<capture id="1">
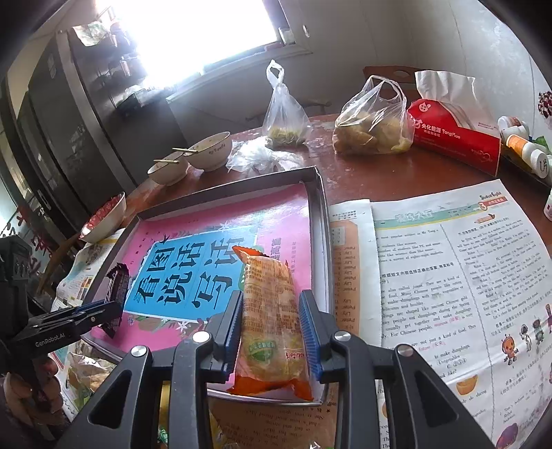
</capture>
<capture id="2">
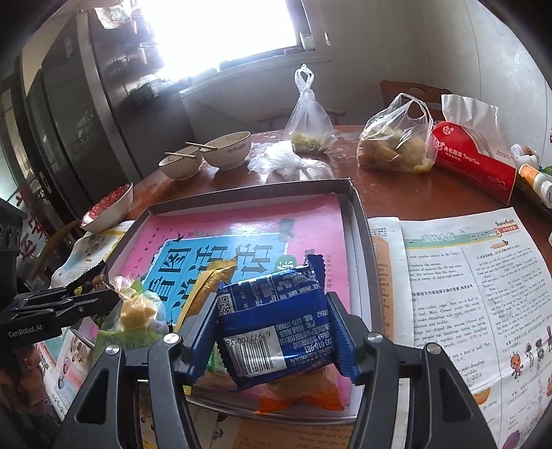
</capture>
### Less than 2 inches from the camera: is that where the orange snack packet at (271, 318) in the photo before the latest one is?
No.

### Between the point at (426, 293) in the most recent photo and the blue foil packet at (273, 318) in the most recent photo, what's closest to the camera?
The blue foil packet at (273, 318) in the most recent photo.

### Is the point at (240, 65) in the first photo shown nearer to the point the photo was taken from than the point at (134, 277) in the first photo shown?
No.

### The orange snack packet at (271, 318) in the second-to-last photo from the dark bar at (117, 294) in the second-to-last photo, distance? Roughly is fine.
8 inches.

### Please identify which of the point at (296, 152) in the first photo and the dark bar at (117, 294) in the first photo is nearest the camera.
The dark bar at (117, 294) in the first photo.

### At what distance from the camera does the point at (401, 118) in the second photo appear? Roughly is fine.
10 inches.

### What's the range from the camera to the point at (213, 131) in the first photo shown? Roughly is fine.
45 inches.

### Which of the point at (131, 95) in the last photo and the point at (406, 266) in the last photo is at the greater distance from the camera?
The point at (131, 95) in the last photo.

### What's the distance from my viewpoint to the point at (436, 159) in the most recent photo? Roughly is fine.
10 inches.

